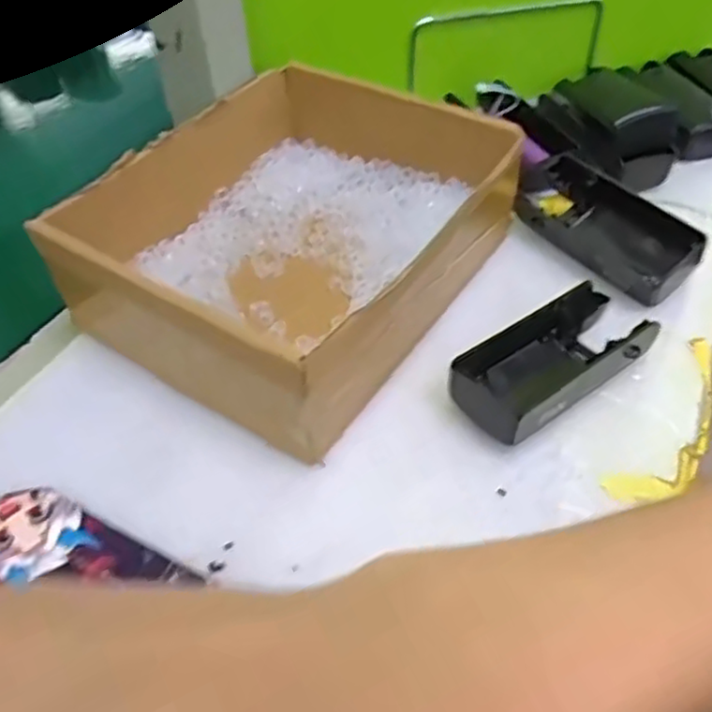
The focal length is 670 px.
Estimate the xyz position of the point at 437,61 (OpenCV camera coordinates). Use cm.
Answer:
(5.7, -20.9, 47.1)

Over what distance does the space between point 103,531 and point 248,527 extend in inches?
2.43

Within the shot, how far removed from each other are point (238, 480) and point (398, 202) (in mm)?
200

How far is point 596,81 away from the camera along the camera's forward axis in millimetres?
481

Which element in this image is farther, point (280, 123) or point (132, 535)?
point (280, 123)

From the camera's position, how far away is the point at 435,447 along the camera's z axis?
308 millimetres

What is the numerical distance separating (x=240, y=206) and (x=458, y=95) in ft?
0.609

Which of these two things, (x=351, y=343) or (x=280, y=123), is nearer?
(x=351, y=343)

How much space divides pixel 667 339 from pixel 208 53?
0.298 meters

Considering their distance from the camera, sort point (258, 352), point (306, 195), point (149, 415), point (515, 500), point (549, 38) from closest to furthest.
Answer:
point (258, 352) → point (515, 500) → point (149, 415) → point (306, 195) → point (549, 38)

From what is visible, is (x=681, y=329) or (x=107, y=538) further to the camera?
(x=681, y=329)

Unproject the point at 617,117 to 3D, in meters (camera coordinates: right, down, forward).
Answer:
(0.170, -0.155, 0.432)

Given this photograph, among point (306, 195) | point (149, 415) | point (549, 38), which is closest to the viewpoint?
point (149, 415)

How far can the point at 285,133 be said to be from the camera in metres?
0.447

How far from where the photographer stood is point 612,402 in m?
0.327

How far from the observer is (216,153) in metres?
0.408

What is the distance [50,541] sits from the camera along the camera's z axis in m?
0.281

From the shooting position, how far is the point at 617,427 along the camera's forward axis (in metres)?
0.316

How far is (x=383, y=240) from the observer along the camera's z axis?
395 millimetres

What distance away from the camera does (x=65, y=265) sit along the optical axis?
317 millimetres

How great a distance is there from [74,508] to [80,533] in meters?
0.012

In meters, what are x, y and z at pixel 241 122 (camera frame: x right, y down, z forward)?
(-0.071, -0.145, 0.413)

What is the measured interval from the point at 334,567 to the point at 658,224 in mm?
261
